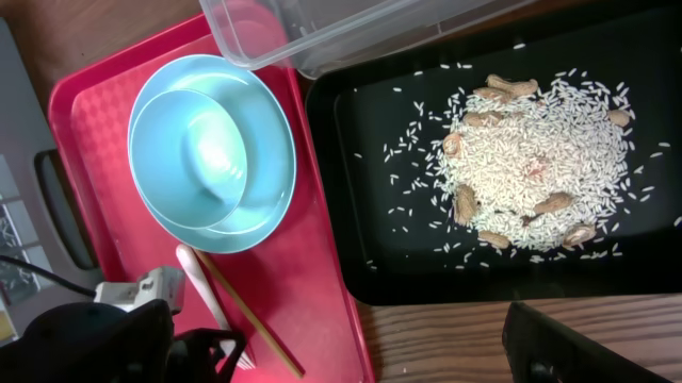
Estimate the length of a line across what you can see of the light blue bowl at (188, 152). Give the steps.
Actual span ≈ 12.2 cm
Opposite edges: (188, 89), (188, 228)
Span in the image = 228 - 89 = 139 px
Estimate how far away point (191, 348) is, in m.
0.274
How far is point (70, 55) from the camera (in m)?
0.374
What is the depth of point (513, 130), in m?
0.254
